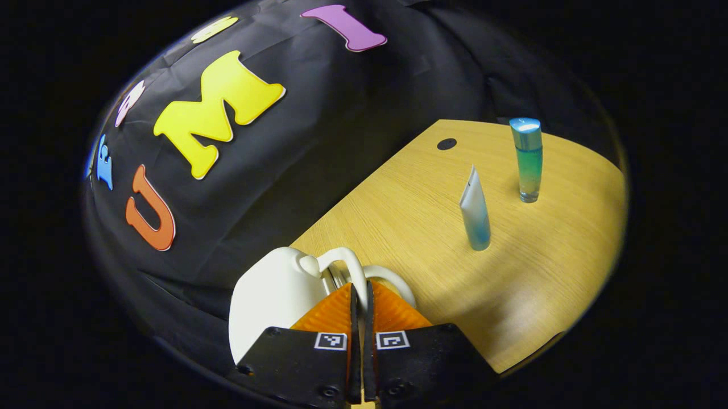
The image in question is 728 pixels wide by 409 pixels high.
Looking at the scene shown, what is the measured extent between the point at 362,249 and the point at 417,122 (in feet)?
1.24

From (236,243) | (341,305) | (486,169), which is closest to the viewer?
(341,305)

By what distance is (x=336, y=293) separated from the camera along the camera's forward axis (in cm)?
12.0

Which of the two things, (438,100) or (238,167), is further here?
(438,100)

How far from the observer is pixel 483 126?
32.9 centimetres

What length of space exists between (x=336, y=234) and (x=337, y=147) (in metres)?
0.21

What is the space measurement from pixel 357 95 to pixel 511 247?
418 mm

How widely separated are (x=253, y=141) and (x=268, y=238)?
276 mm

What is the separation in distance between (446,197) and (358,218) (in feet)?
0.61

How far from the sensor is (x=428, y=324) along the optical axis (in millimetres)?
76

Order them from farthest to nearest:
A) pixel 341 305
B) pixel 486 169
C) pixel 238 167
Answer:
pixel 238 167 > pixel 486 169 > pixel 341 305

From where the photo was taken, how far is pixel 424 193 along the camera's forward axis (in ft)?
1.02

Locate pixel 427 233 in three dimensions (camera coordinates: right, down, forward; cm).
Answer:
(9.4, 4.6, 25.0)

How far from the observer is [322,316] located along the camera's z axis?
0.288 feet

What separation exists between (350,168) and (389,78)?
27.9 centimetres

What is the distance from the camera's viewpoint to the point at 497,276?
147 mm

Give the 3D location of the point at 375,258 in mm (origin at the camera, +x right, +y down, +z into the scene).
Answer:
(18, 93, 274)

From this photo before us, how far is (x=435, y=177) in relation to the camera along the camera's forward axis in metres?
0.32

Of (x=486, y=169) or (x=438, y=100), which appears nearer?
(x=486, y=169)

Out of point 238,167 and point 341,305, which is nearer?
point 341,305

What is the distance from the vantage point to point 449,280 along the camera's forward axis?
181mm

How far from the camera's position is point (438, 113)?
420mm

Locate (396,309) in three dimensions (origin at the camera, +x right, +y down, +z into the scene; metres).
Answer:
(0.021, 0.075, 0.097)
